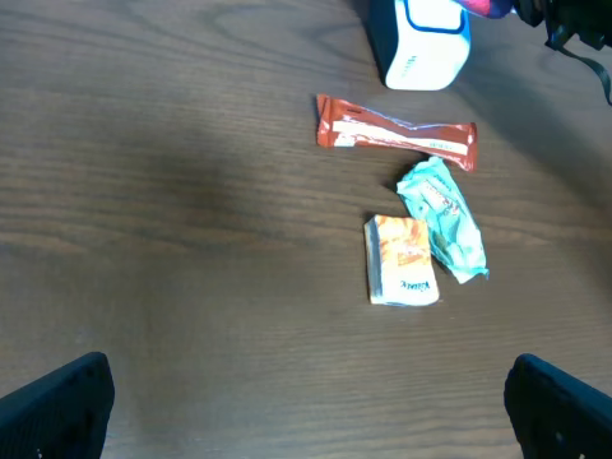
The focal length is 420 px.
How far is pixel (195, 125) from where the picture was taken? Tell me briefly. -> From the viewpoint of this photo, pixel (195, 125) is 36.9 centimeters away.
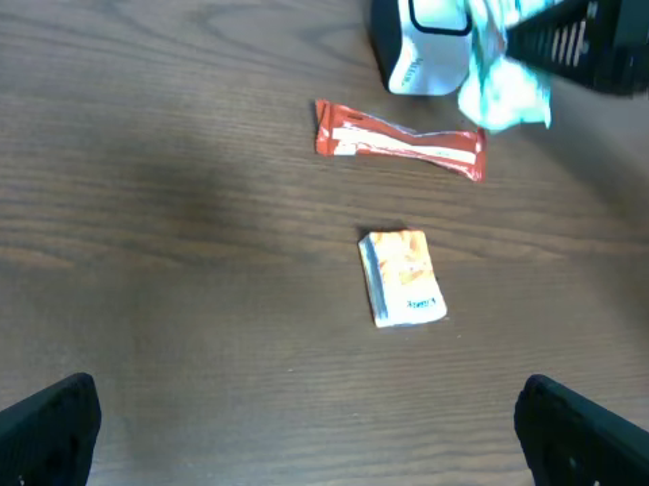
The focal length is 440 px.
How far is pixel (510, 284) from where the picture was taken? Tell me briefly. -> From the viewpoint of this photo, pixel (510, 284) is 41.3 centimeters away.
